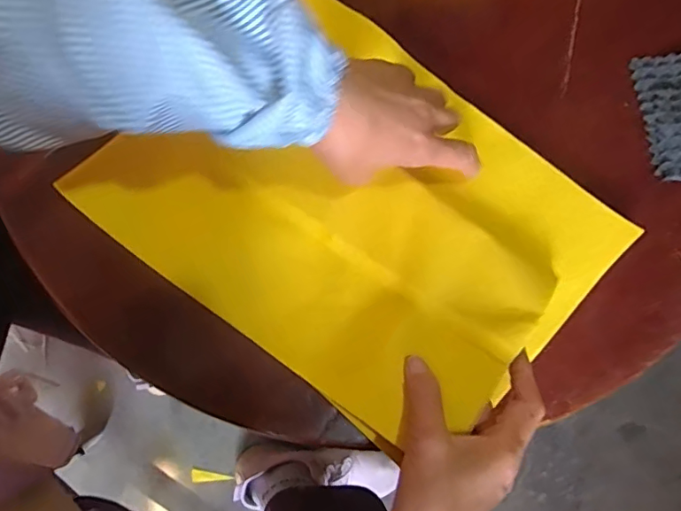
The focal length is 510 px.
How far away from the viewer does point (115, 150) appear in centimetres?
40.5

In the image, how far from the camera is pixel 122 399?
2.812 ft

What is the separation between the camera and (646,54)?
19.20 inches

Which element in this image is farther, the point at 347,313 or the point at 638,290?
the point at 638,290

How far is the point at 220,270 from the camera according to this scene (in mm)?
408

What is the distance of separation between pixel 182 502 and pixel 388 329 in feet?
2.106

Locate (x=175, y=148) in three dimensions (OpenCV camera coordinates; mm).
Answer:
(-136, -88, 414)

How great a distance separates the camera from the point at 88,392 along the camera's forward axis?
857mm

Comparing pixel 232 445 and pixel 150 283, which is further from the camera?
pixel 232 445

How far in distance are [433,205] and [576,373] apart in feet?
0.582

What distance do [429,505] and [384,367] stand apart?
0.100 m

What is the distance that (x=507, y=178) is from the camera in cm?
42.1

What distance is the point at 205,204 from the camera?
0.415 m

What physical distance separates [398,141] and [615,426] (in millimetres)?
838

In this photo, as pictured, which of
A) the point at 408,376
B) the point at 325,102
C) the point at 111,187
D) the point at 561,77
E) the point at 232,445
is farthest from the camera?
the point at 232,445

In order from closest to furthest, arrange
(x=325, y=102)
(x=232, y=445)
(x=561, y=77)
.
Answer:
(x=325, y=102) → (x=561, y=77) → (x=232, y=445)

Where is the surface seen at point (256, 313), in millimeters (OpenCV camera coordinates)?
(-67, 46, 401)

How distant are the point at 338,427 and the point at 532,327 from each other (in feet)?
0.536

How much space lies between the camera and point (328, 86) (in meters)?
0.280

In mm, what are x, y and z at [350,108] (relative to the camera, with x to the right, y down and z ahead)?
(5, -87, 304)

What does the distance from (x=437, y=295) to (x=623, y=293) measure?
0.167 metres

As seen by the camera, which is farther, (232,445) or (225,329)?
(232,445)

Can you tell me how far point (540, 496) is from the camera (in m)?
0.867
